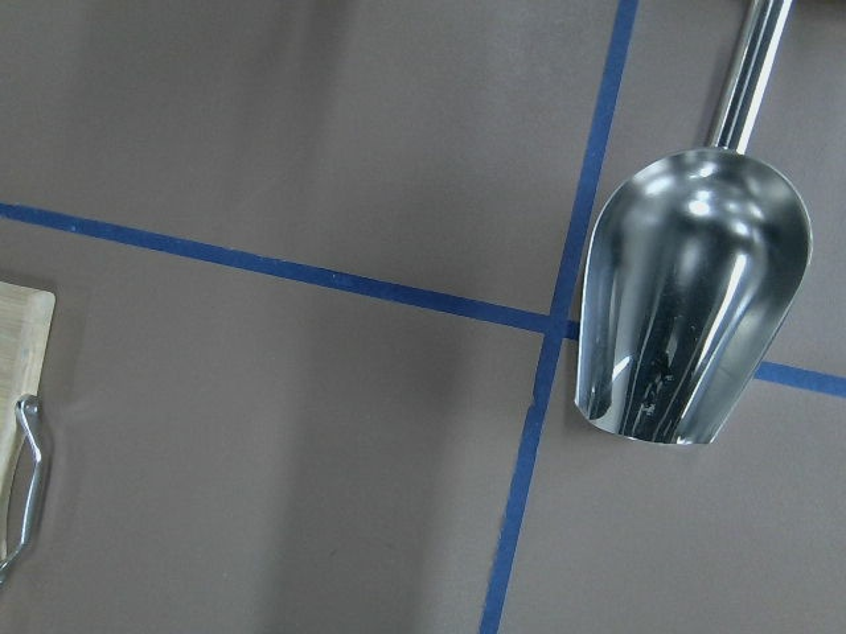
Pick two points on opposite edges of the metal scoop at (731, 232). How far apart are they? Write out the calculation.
Actual size ≈ 9.0 cm
Edges: (626, 180), (805, 269)
Apparent size = √((805 − 626)² + (269 − 180)²) = 200 px
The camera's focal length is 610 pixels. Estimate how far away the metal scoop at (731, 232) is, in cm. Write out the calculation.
Depth = focal length × actual size / apparent size = 610 × 9.0 / 200 = 27.4 cm
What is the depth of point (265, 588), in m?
0.35
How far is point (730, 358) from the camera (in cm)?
29.5
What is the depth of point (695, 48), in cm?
32.3
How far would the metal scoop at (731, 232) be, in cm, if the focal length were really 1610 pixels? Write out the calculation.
Depth = focal length × actual size / apparent size = 1610 × 9.0 / 200 = 72.5 cm
